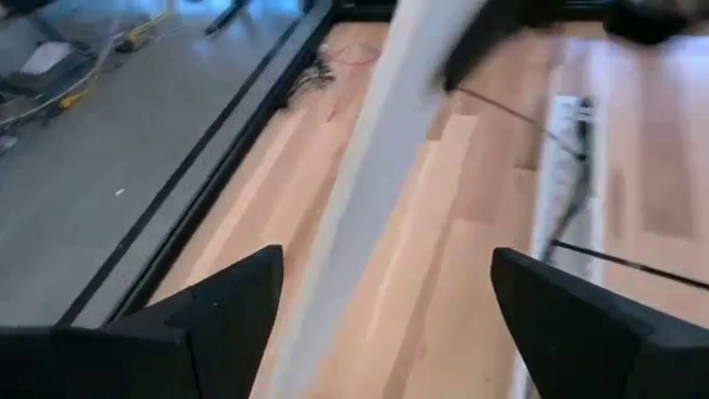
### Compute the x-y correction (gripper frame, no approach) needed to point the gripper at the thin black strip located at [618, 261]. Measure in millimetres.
232 mm to the right; 108 mm down

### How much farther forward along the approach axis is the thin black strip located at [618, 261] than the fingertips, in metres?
0.20 m

